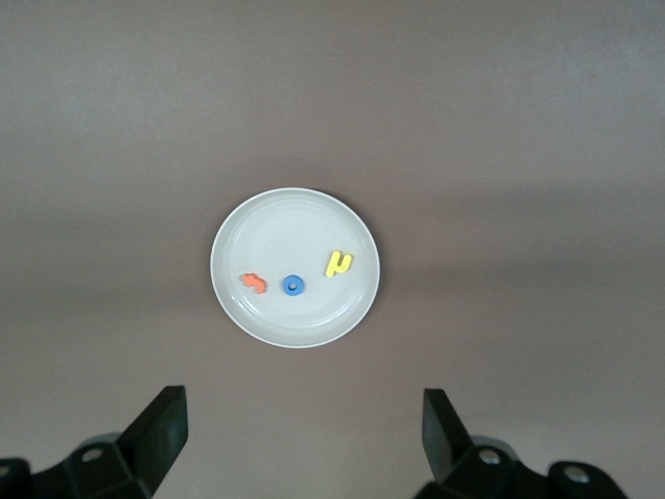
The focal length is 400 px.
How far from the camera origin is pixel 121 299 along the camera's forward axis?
20.19 inches

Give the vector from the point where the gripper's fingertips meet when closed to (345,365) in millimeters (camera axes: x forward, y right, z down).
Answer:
(367, 25, 91)

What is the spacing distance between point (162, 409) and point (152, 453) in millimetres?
13

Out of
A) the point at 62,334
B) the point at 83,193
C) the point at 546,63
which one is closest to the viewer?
the point at 546,63

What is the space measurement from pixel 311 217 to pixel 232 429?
1.073 ft

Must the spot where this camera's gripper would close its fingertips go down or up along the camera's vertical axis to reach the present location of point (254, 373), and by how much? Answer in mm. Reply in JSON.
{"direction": "down", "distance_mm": 105}

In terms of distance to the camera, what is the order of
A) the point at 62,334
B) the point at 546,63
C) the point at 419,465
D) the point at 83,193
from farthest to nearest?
the point at 419,465 → the point at 62,334 → the point at 83,193 → the point at 546,63

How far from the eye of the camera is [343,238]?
1.572 feet

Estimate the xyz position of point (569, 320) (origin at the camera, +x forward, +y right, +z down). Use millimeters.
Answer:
(506, 298, 88)

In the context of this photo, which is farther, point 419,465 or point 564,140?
point 419,465

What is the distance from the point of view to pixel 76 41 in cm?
42.9

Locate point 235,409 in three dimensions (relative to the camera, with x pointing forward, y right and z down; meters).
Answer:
(0.555, -0.138, 0.219)

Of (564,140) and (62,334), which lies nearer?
(564,140)

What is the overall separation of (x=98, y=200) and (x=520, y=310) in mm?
534

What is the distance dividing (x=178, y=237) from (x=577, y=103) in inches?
18.94

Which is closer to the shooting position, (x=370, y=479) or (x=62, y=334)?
(x=62, y=334)

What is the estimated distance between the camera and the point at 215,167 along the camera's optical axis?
1.521 feet

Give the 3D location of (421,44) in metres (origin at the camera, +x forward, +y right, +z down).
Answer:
(0.423, 0.091, -0.219)

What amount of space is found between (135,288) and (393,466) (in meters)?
0.432

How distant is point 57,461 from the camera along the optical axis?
23.11 inches

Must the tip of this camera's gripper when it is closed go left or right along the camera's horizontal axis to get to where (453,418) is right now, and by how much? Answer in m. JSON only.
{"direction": "right", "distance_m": 0.048}

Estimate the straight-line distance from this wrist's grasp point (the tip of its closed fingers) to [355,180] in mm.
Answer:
334

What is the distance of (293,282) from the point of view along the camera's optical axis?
49.0cm

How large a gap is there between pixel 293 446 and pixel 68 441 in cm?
32.8

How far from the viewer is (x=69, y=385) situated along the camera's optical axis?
551mm

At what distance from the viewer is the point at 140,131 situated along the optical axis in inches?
17.87

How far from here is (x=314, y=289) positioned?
498mm
